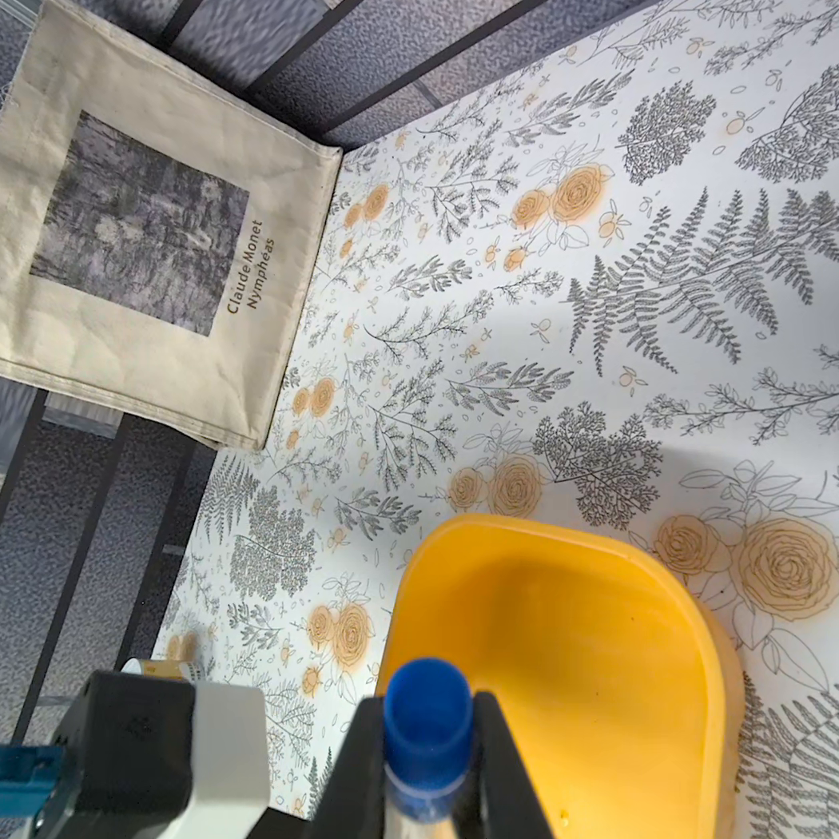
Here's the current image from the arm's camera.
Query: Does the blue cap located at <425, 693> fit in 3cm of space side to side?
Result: yes
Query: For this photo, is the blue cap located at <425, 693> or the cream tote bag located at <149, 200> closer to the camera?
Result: the blue cap
